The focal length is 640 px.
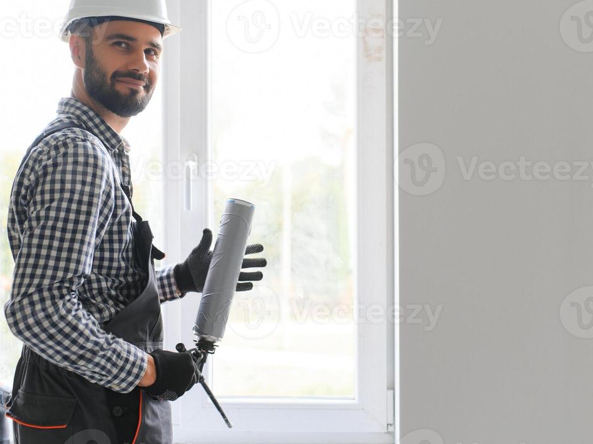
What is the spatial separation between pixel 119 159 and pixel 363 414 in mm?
1013

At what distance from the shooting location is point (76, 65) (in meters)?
1.28

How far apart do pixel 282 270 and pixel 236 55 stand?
62 cm

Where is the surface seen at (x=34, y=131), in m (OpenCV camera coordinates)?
(-0.75, -0.26, 1.83)

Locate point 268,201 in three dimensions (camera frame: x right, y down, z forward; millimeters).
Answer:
(-80, -60, 1805)

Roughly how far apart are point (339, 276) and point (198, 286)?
498 millimetres

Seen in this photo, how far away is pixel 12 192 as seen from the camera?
3.76 feet

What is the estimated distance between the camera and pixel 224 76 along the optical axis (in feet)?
5.88

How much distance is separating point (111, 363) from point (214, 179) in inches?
31.2

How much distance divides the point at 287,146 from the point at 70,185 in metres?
0.83

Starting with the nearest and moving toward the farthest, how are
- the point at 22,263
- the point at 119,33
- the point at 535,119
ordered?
the point at 22,263
the point at 119,33
the point at 535,119

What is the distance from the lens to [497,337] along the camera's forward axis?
156 cm

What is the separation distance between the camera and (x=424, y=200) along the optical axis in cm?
154

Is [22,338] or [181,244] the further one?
[181,244]

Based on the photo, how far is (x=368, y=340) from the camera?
180 centimetres

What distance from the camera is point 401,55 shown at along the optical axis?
1.53m

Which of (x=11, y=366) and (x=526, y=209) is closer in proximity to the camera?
(x=526, y=209)

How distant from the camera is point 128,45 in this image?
49.9 inches

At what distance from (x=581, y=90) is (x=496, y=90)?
0.21 metres

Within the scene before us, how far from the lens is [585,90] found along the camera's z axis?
1.53 m

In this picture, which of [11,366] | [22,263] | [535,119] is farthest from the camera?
[11,366]

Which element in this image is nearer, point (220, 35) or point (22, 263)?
point (22, 263)

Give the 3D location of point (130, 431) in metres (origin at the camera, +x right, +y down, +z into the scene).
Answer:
(-0.30, 0.38, 1.19)
